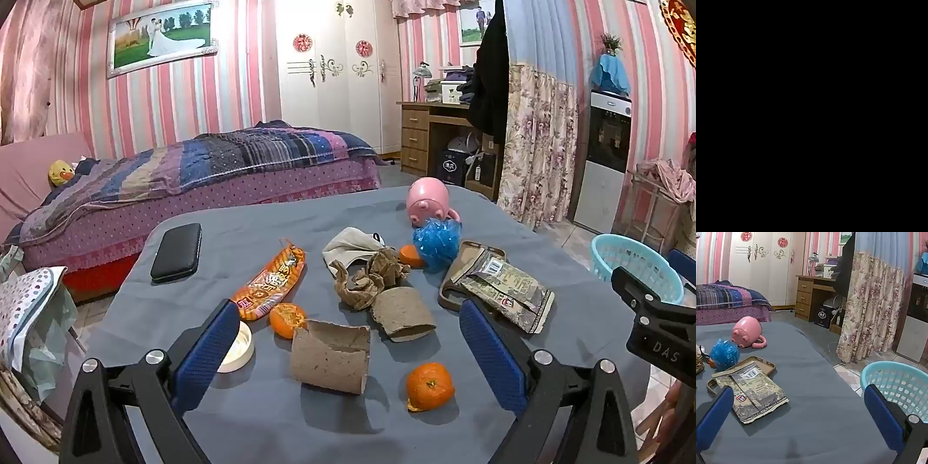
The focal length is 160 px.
camera distance: the spot at <872, 346> less than the phone case at <769, 367>?
no

Between the phone case at <769, 367> and the spot at <725, 325>, how far is it? Answer in a sentence.
The direct distance between the spot at <725, 325> and the phone case at <769, 367> works out to 31.1 cm.

Would you say the spot at <764, 381> or the spot at <874, 424> is farther from the camera? Answer in a sentence.
Checking the spot at <764, 381> against the spot at <874, 424>, the farther from the camera turns out to be the spot at <764, 381>.

